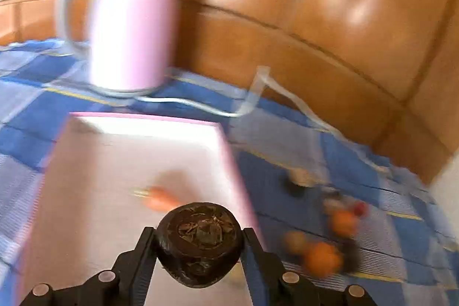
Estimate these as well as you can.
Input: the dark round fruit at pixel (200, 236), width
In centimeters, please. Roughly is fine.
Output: 4 cm
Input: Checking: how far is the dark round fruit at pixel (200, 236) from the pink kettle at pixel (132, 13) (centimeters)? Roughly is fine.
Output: 31 cm
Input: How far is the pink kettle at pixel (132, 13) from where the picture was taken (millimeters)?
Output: 254 mm
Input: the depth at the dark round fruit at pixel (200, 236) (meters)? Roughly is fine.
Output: 0.10 m
